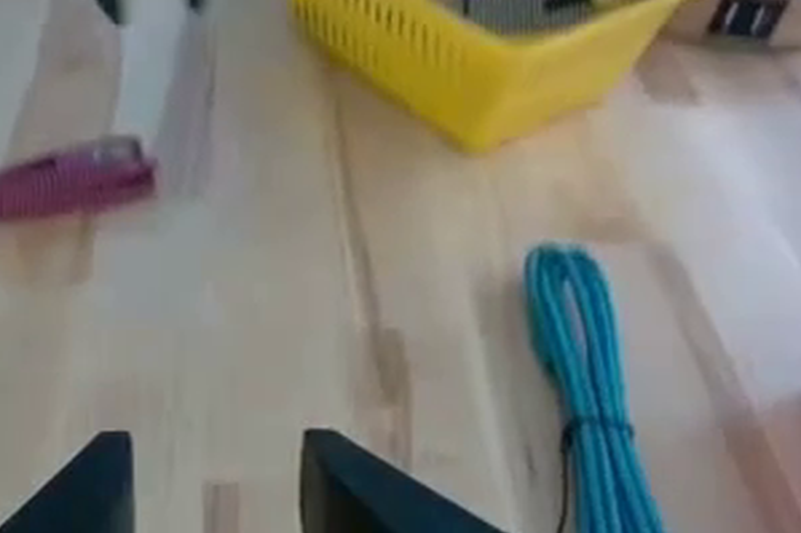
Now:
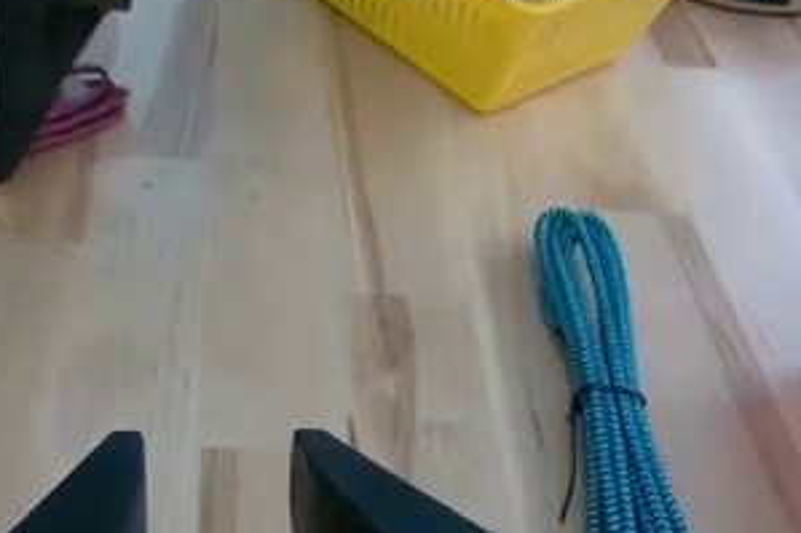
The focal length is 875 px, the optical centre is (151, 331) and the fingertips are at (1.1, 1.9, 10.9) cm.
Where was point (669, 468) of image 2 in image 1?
[658, 500]
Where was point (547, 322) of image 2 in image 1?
[539, 356]
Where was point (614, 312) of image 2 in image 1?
[603, 345]
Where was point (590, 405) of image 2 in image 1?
[581, 438]
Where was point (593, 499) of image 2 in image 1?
[584, 531]
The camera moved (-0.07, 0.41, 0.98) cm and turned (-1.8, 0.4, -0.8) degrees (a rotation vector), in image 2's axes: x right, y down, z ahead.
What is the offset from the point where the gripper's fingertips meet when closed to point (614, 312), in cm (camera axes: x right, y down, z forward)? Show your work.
Same point in image 1: (603, 345)
Lens distortion: small
Corrected for the turn = (603, 345) rotated by (1.8, -0.4, 0.8) degrees = (595, 324)
Disparity in x = 595 - 614 = -19 px
Pixels from centre = 595 - 151 = 444 px
Depth = (focal length × move right - pixels from centre × move ahead) / disparity = (875 × (-0.07) - 444 × 0.98) / (-19) = (-61.25 - 435.12) / (-19) = -496.37 / (-19) = 26.1 cm
Right of the camera ≈ 14.0 cm
Down from the camera ≈ -0.6 cm
Offset = (right, down, depth) - fingertips = (14.0, -0.6, 26.1) - (1.1, 1.9, 10.9) = (12.9, -2.5, 15.2) cm
Is that point where the fingertips would close? no
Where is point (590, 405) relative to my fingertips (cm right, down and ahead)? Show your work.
Same point in image 1: (581, 438)
Lens distortion: small
Corrected for the turn = (581, 438) rotated by (1.8, -0.4, 0.8) degrees = (571, 416)
Disparity in x = 571 - 590 = -19 px
Pixels from centre = 571 - 151 = 420 px
Depth = (focal length × move right - pixels from centre × move ahead) / disparity = (875 × (-0.07) - 420 × 0.98) / (-19) = (-61.25 - 411.6) / (-19) = -472.85 / (-19) = 24.9 cm
Right of the camera = (x - centre x) × depth / focal length = (590 - 151) × 24.9 / 875 = 12.5 cm
Down from the camera = (y - centre y) × depth / focal length = (405 - 331) × 24.9 / 875 = 2.1 cm
Offset = (right, down, depth) - fingertips = (12.5, 2.1, 24.9) - (1.1, 1.9, 10.9) = (11.4, 0.2, 14.0) cm
Is that point where the fingertips would close? no
